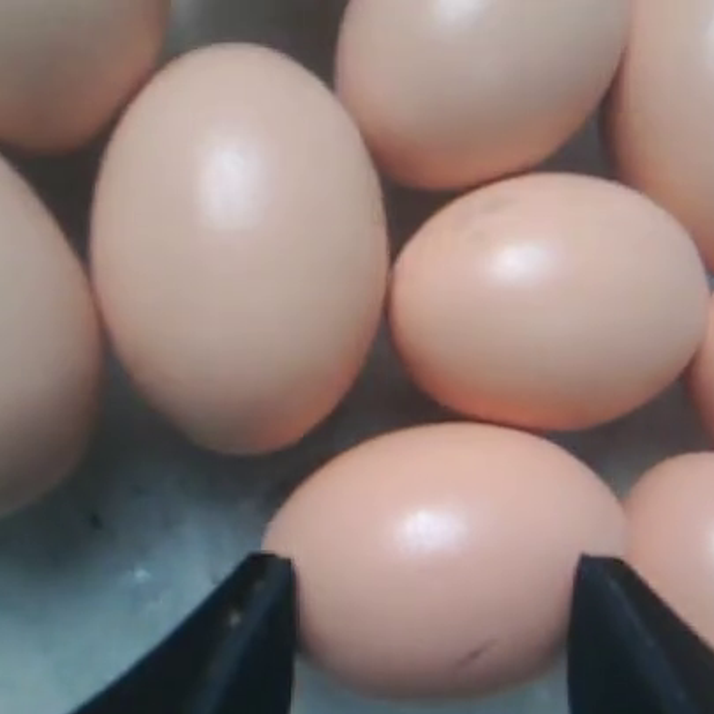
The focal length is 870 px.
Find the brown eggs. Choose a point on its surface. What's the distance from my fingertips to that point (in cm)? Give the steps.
Where the fingertips would meet: pixel (437, 616), depth: about 12.0 cm
Brown eggs: pixel (445, 554), depth: about 11.2 cm
Forward = object depth - fingertip depth = 11.2 - 12.0 = -0.8 cm
Right of the fingertips: about 0.1 cm
Down from the fingertips: about -1.0 cm
Straight-line distance = sqrt(forward^2 + right^2 + down^2) = sqrt((-0.8)^2 + 0.1^2 + (-1.0)^2) = 1.3 cm
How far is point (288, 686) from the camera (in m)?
0.113
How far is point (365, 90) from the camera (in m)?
0.131
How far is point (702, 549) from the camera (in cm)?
13.2
